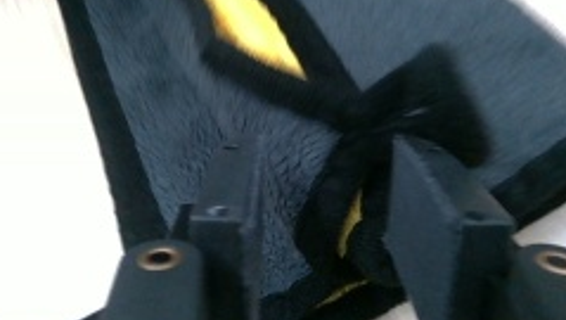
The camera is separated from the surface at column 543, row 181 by 0.14 metres.
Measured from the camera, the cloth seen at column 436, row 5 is 0.18 metres away.
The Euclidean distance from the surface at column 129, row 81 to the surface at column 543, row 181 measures 0.14 metres.
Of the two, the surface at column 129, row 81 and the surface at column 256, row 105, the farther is the surface at column 129, row 81.
